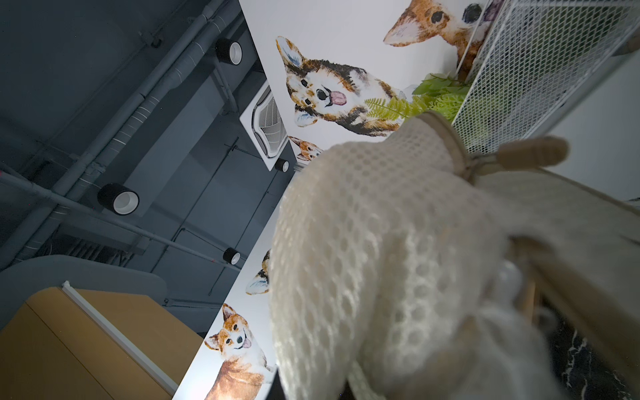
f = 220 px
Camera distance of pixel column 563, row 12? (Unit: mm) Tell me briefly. The range from the camera to pixel column 563, row 12 is 227mm.
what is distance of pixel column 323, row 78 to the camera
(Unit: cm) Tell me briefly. Pixel column 323, row 78 appears at a camera distance of 59.0cm.
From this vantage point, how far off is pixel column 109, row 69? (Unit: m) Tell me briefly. Measured from the camera, pixel column 109, row 69 is 2.020m away.
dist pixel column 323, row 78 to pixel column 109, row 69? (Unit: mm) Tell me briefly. Taking depth into account, pixel column 323, row 78 and pixel column 109, row 69 are 2476mm apart.
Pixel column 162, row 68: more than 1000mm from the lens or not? yep
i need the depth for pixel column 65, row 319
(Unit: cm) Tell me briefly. Looking through the camera, pixel column 65, row 319 is about 111.4cm away.
